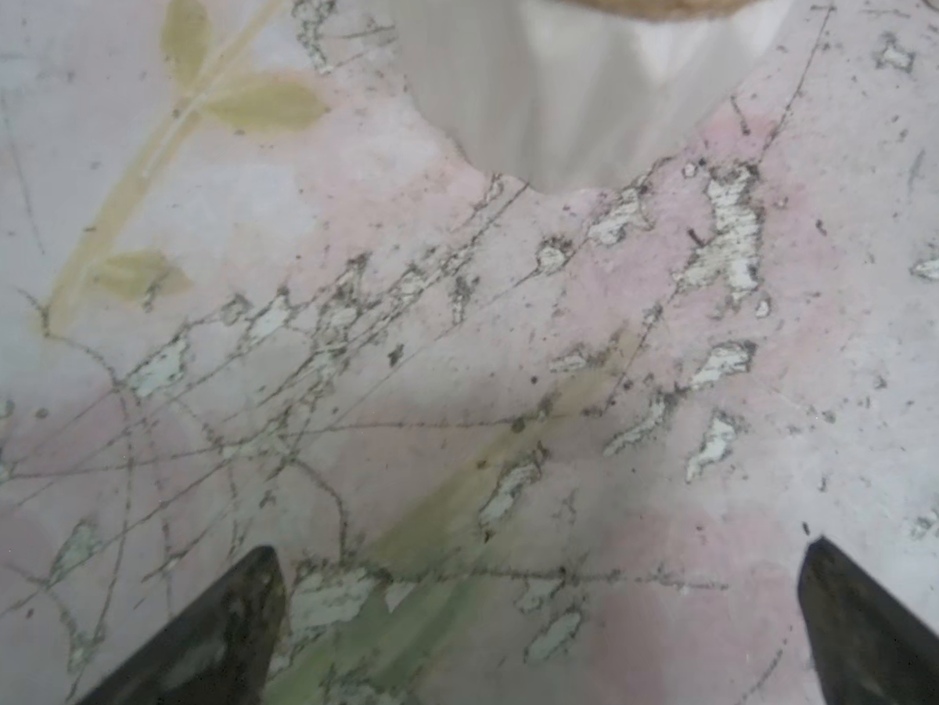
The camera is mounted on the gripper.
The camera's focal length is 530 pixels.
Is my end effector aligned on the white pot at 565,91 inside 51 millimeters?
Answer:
No
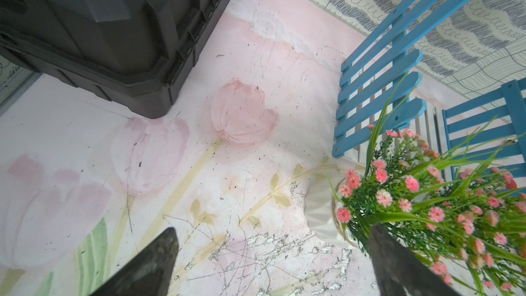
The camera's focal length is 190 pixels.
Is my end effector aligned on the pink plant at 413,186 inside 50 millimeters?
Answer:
No
